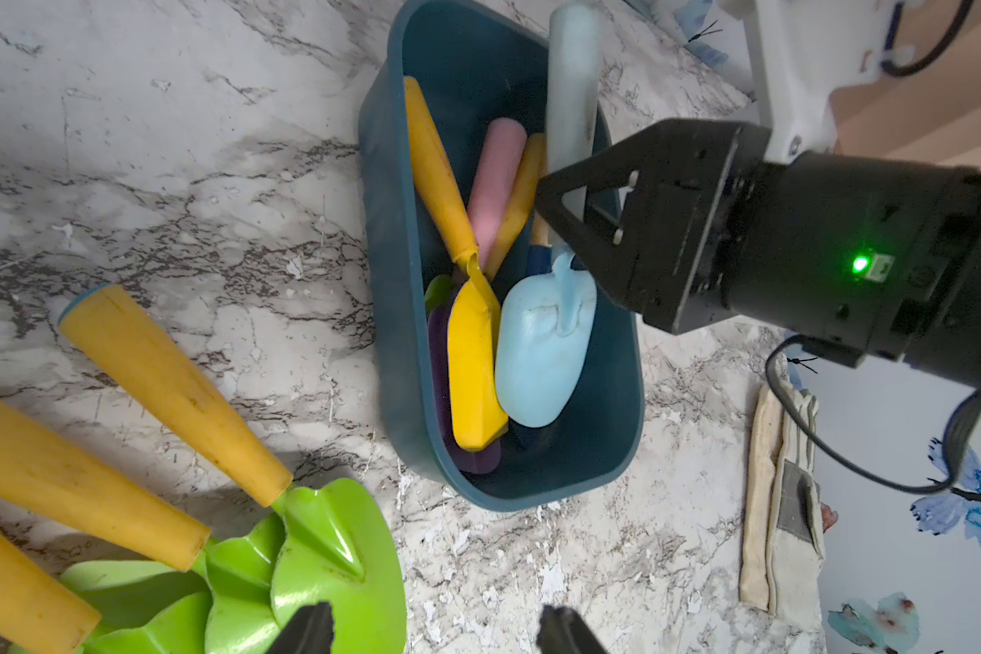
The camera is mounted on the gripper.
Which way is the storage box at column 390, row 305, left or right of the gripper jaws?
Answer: left
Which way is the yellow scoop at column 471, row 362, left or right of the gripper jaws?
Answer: right
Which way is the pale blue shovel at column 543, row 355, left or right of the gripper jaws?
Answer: right
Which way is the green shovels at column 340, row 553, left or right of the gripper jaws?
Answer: left
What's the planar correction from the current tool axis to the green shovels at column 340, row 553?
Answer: left 1.6 inches, down 3.0 inches
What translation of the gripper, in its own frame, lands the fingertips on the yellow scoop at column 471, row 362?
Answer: right 0.8 inches, down 0.8 inches, forward 6.2 inches
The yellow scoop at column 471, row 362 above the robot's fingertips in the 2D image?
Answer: yes
